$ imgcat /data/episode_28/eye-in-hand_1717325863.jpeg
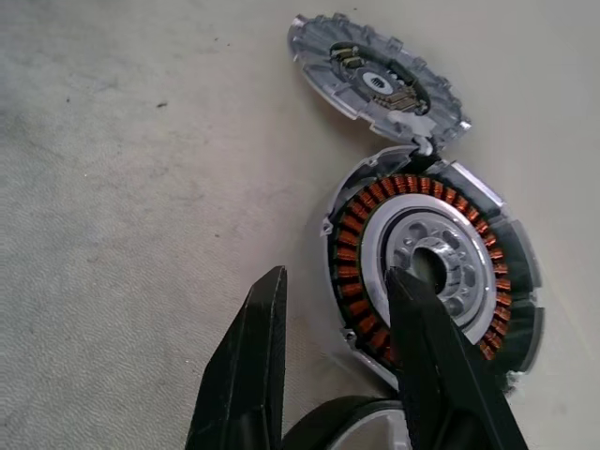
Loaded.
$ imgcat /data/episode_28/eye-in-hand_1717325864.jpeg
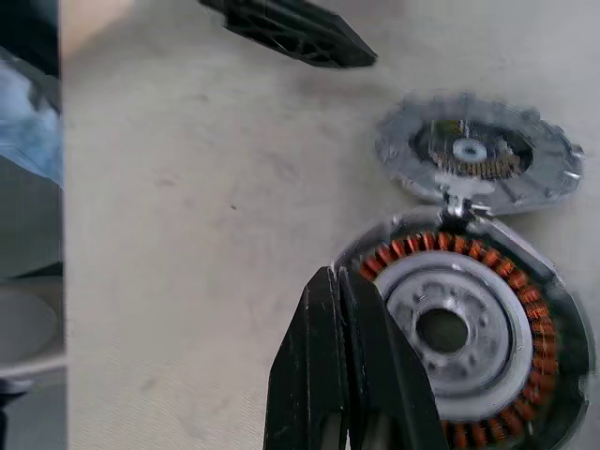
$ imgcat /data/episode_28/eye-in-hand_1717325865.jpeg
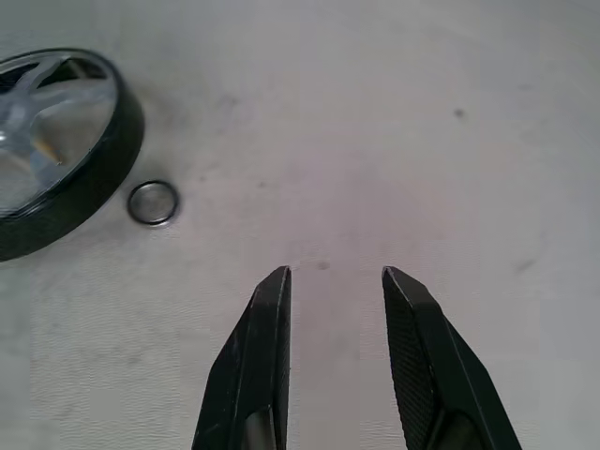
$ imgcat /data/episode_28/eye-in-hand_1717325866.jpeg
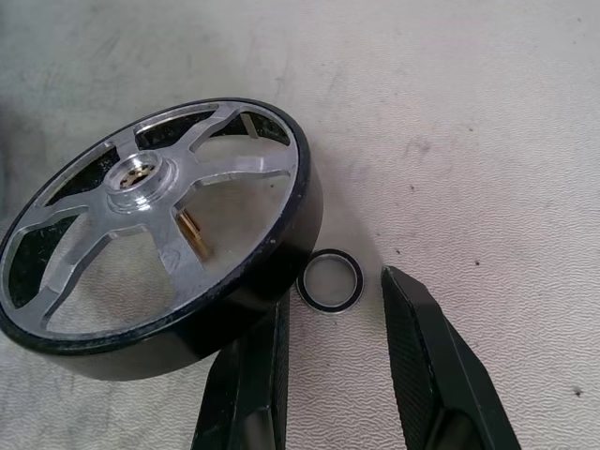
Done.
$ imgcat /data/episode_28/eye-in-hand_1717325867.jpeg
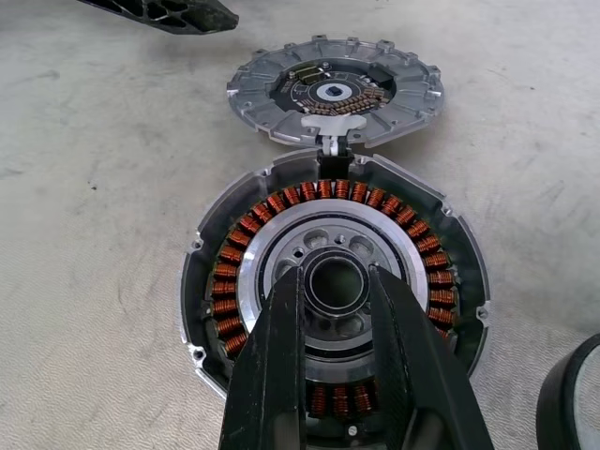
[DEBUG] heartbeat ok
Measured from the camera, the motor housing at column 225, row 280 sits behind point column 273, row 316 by 3.7 cm.
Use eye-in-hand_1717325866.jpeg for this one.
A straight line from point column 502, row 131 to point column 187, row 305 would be 13.0 cm long.
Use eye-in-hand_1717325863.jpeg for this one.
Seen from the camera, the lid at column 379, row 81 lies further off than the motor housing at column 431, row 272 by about 3.8 cm.
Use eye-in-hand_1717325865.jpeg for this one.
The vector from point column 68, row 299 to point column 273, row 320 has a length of 12.1 cm.
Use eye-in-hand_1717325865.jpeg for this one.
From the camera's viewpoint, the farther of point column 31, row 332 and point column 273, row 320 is point column 31, row 332.
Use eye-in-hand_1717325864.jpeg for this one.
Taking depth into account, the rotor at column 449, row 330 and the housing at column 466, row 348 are 0.7 cm apart.
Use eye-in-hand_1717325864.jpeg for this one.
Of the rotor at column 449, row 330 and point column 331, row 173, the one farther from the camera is point column 331, row 173.
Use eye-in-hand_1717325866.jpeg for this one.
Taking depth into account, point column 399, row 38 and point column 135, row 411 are 17.5 cm apart.
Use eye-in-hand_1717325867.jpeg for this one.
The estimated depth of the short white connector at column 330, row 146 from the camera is 12.8 cm.
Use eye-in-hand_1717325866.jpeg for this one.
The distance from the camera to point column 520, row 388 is 9.5 cm.
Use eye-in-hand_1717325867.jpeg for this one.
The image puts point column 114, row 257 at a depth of 14.0 cm.
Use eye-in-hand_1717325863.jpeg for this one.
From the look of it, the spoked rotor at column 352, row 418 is 9.0 cm from the camera.
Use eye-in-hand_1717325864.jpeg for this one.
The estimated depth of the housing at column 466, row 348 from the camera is 11.7 cm.
